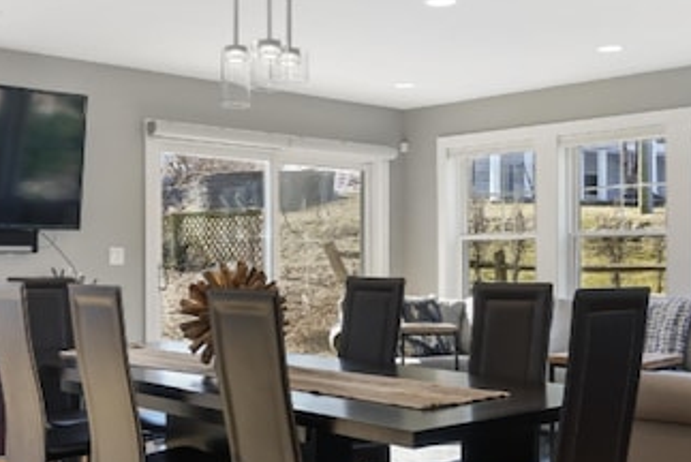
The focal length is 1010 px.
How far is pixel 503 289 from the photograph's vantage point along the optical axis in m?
3.43

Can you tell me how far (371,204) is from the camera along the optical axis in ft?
27.6

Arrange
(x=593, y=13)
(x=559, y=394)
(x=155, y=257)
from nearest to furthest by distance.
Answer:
(x=559, y=394) → (x=593, y=13) → (x=155, y=257)

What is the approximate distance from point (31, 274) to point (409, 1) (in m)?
2.85

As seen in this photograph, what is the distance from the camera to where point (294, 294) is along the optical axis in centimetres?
781

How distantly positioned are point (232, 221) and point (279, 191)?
47 cm

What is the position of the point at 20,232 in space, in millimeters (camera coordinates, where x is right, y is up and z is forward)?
(-1963, -9, 6119)

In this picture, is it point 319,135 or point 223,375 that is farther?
point 319,135

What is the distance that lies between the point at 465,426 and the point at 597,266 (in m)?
5.34

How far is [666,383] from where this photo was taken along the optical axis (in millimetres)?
3873

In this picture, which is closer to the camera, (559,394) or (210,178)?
(559,394)

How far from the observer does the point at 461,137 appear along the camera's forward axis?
812 cm

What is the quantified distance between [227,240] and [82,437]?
3745mm

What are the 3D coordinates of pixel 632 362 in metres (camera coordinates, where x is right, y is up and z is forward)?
(0.65, -0.30, 2.29)

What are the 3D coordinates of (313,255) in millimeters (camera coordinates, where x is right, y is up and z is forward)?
(-251, -196, 7939)

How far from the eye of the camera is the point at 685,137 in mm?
6846

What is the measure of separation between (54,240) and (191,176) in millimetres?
1173

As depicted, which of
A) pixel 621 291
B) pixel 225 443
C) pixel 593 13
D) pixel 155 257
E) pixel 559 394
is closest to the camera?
pixel 621 291

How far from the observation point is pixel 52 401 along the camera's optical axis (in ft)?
14.0

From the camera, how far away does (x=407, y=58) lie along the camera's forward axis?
650cm

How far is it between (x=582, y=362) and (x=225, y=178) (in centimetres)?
538

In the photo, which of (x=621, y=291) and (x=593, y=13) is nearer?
(x=621, y=291)

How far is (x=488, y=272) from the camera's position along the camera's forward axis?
26.7ft
